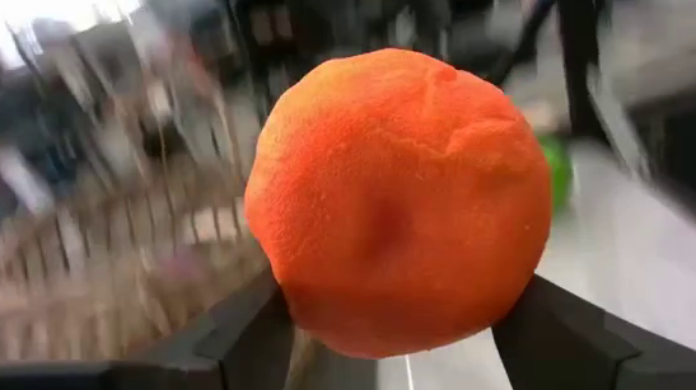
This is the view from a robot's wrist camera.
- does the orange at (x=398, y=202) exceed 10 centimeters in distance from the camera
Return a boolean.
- false
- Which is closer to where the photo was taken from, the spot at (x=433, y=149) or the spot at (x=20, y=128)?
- the spot at (x=433, y=149)
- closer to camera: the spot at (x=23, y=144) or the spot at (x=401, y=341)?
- the spot at (x=401, y=341)
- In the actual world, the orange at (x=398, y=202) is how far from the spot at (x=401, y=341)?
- approx. 3.1 centimeters
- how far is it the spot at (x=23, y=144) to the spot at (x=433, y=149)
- approx. 427.0 centimeters
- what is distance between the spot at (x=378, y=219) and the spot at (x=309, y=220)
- approx. 1.4 centimeters
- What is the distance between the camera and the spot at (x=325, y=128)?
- approx. 8.4 centimeters
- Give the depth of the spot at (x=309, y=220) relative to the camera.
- approx. 8.4 centimeters
